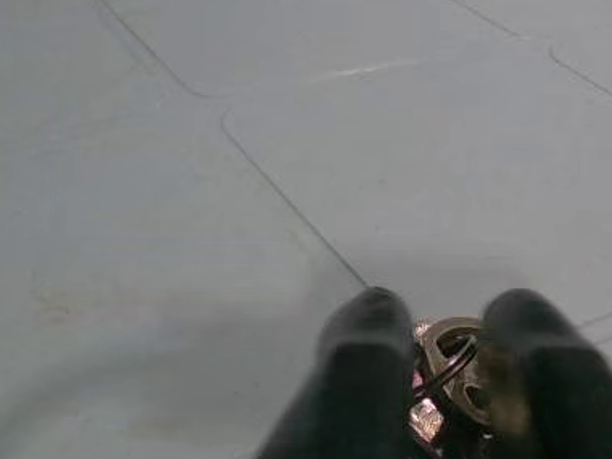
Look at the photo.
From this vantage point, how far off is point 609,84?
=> 21.0 cm
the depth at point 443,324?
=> 13.1 cm
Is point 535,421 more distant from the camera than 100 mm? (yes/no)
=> No
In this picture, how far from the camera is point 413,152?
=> 17.9 cm
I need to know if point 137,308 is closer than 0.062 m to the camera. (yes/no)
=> No
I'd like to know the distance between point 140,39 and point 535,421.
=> 19.8 cm
